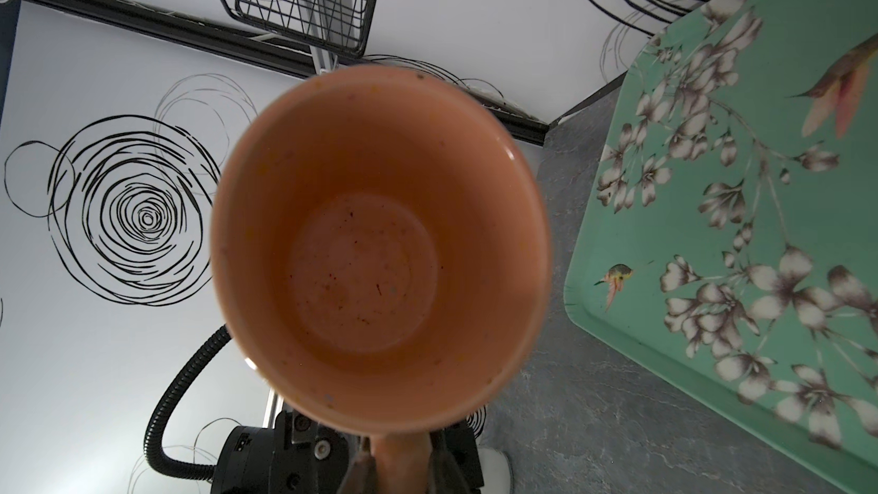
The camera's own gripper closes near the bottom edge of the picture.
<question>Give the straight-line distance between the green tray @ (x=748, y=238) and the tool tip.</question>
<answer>It's 312 millimetres.</answer>
